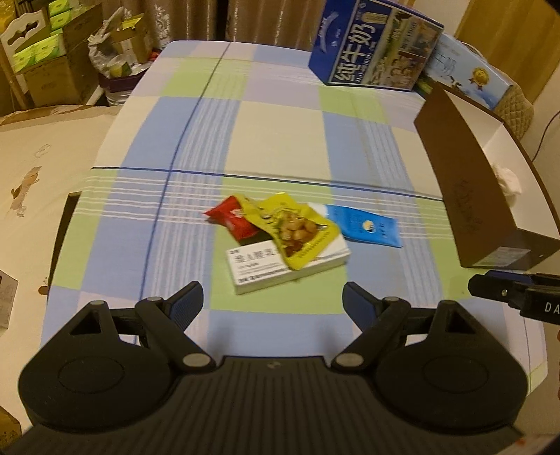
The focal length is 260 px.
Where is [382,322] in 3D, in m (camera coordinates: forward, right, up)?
(0.075, 0.035, -0.032)

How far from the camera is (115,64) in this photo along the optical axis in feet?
2.43

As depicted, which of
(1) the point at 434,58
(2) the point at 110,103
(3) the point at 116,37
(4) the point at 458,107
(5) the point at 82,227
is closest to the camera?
(5) the point at 82,227

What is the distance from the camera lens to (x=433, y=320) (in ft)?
0.24

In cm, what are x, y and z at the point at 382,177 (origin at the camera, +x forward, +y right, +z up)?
(37.8, 16.7, 7.0)

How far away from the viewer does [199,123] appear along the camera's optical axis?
1.224 ft

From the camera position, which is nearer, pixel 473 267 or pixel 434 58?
pixel 473 267

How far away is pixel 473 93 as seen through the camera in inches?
17.53

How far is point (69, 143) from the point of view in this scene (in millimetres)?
656

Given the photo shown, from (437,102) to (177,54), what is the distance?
0.57 meters

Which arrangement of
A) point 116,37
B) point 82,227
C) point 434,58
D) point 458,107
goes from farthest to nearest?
point 116,37 > point 434,58 > point 458,107 > point 82,227

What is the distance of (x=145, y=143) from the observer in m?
0.34

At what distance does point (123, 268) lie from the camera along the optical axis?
0.808 ft

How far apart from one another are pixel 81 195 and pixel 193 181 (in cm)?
16.0

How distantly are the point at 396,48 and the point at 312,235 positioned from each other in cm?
48.7

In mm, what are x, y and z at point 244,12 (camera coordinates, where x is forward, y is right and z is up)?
(1089, -164, 1158)

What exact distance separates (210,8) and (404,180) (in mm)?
1378

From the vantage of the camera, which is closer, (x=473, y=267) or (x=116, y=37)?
(x=473, y=267)

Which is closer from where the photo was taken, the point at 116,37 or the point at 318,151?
the point at 318,151

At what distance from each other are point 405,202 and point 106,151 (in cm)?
45.6

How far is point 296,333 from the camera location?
24.3 cm

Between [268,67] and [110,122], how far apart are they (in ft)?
1.95

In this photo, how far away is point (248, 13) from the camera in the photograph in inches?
43.27
